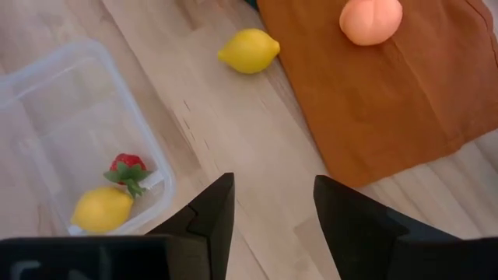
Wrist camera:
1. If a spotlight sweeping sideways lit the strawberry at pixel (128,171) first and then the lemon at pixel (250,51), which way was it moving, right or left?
right
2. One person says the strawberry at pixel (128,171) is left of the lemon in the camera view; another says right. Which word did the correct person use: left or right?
left
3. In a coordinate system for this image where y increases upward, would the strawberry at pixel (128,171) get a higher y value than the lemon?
no
